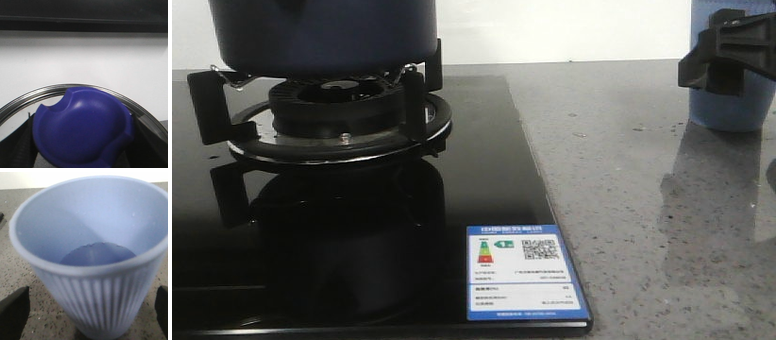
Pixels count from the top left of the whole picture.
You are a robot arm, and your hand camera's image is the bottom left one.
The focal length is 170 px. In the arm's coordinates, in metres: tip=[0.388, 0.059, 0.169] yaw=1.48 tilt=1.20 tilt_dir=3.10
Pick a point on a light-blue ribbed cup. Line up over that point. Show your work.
Light-blue ribbed cup: pixel (93, 259)
Spot straight below the gripper: (103, 330)
Error right in the image ~ 0.000 m
Error up in the image ~ 0.031 m
Image right, in the arm's axes = (cos(yaw), sin(yaw)) = (cos(1.48), sin(1.48)) = (0.091, 0.996)
Image up, in the arm's axes = (-sin(yaw), cos(yaw)) = (-0.996, 0.091)
Move = error right * image right + error up * image up = 0.000 * (0.091, 0.996) + 0.031 * (-0.996, 0.091) = (-0.031, 0.003) m
Goal = tip + move = (0.388, 0.059) + (-0.031, 0.003) = (0.357, 0.062) m
Length of the move = sqrt((-0.031)**2 + 0.003**2) = 0.031 m
Lined up to begin with (within 0.02 m)? 0.031 >= 0.02, so no
